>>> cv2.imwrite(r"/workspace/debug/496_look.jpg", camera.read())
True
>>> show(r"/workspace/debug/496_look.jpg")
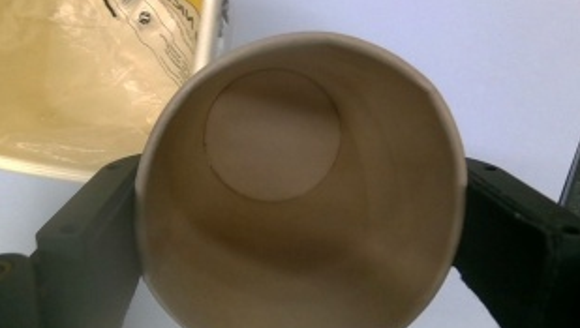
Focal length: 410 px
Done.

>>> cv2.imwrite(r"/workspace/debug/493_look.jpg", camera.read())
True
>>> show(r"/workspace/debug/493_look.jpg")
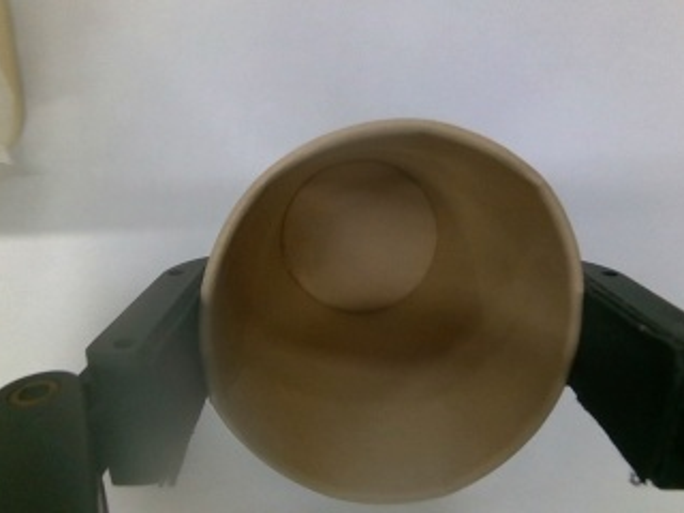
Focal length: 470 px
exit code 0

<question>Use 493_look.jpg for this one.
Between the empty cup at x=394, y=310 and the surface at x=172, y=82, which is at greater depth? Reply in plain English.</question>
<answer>Of the two, the empty cup at x=394, y=310 and the surface at x=172, y=82, the farther is the surface at x=172, y=82.</answer>
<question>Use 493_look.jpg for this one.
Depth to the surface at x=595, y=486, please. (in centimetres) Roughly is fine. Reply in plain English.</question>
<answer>From where the picture was taken, the surface at x=595, y=486 is about 28 cm away.</answer>
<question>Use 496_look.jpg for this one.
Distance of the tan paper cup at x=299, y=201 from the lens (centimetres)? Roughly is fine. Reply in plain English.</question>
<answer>The photo places the tan paper cup at x=299, y=201 at a depth of 16 cm.</answer>
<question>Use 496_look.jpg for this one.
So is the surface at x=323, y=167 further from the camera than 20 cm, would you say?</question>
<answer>No</answer>
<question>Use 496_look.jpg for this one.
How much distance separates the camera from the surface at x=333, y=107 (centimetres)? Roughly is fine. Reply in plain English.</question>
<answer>The photo places the surface at x=333, y=107 at a depth of 15 cm.</answer>
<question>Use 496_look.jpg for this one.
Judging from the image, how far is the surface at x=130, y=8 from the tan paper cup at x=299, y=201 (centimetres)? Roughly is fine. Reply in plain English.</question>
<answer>Straight-line distance, the surface at x=130, y=8 to the tan paper cup at x=299, y=201: 28 cm.</answer>
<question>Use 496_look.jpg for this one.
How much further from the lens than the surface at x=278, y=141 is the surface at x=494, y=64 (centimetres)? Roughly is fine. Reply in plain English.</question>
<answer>Relative to the surface at x=278, y=141, the surface at x=494, y=64 is further back by 26 cm.</answer>
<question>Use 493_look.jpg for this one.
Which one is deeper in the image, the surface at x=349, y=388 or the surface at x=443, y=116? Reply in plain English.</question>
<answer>Of the pair the surface at x=443, y=116 and the surface at x=349, y=388, the one farther out is the surface at x=443, y=116.</answer>
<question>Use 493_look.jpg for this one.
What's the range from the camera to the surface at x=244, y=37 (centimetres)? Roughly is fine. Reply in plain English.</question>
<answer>The distance from the camera to the surface at x=244, y=37 is 22 cm.</answer>
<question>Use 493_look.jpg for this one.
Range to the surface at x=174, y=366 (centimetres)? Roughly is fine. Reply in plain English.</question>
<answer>The range from the camera to the surface at x=174, y=366 is 7 cm.</answer>
